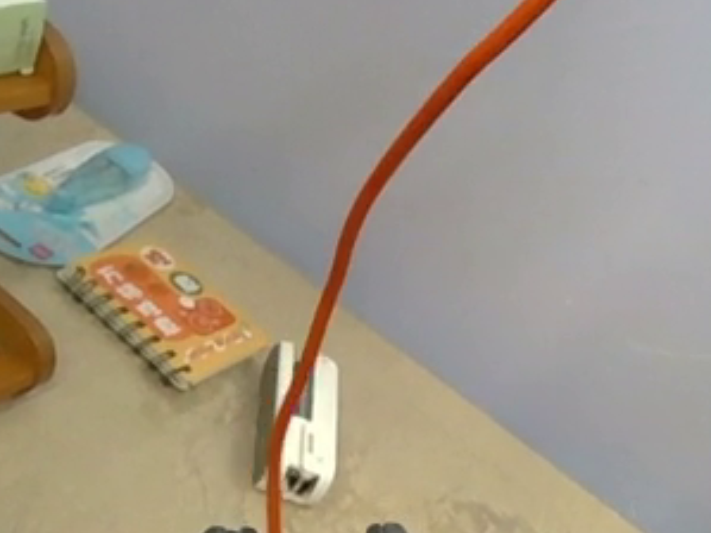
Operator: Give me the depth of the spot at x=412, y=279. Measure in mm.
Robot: 725 millimetres
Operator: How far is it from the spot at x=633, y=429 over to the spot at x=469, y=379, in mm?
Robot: 119 millimetres
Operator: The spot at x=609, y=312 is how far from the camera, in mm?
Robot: 673 millimetres
